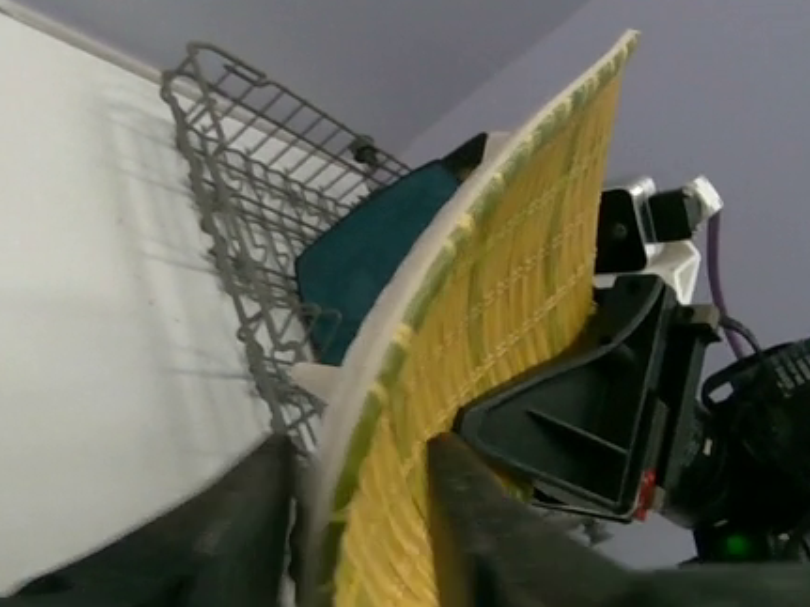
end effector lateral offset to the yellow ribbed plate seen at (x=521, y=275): right 5 cm
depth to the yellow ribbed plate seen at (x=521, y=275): 25 cm
